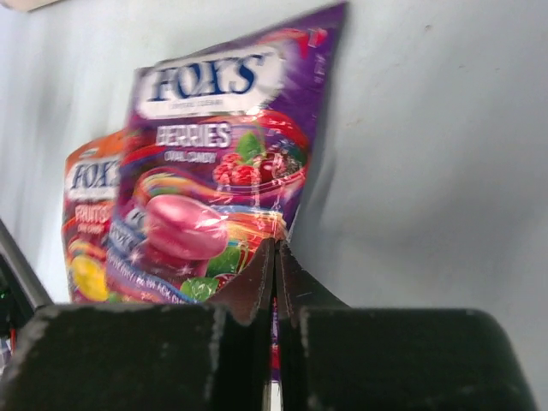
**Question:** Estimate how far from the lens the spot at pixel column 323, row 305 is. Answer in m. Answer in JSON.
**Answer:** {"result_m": 0.077}

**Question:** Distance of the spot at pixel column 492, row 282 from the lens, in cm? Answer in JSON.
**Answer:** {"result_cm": 11.7}

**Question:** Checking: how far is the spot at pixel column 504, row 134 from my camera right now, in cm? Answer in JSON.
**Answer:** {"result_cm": 11.4}

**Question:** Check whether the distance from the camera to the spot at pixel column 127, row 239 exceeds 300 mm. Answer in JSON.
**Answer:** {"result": false}

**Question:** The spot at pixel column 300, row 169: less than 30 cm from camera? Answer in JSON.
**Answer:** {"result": true}

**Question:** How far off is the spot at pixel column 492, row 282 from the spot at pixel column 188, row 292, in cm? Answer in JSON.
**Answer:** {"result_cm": 12.9}

